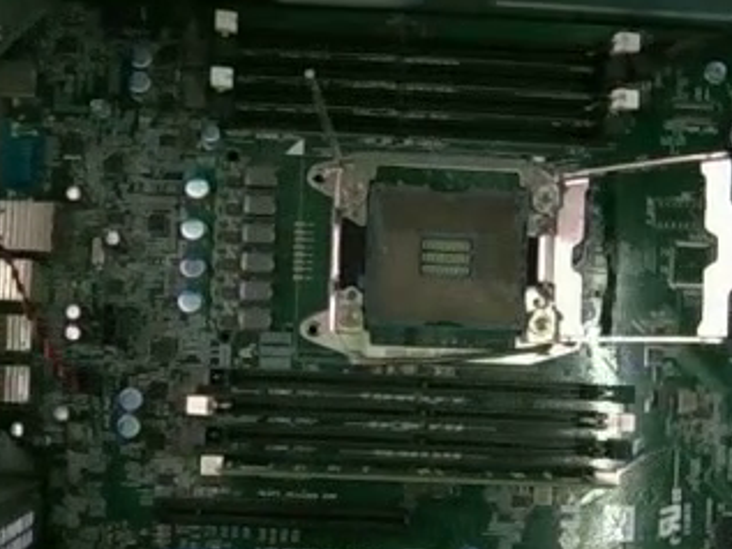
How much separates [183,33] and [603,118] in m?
0.16

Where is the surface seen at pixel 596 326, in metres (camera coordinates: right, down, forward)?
(0.085, 0.020, 0.343)

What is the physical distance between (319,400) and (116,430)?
75mm

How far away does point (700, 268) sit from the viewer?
0.35 m

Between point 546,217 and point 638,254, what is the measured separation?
38mm

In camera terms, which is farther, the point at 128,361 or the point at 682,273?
the point at 682,273

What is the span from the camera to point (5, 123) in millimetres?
323

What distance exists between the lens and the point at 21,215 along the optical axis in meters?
0.30

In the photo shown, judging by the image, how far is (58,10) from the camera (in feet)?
1.12

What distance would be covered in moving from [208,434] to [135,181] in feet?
0.32

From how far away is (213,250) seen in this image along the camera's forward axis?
0.33 meters

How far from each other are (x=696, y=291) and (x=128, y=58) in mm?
228

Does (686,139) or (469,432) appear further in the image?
(686,139)

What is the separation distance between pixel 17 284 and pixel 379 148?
13.8cm

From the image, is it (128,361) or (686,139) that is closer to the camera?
(128,361)

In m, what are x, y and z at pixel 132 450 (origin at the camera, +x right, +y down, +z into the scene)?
(-0.084, 0.064, 0.322)

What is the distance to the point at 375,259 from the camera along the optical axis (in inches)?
13.22

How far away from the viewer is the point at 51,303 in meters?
0.33

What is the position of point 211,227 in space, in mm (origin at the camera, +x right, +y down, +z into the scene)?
(-57, -17, 333)

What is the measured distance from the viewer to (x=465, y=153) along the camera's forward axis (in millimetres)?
345

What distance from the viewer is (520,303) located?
1.112ft
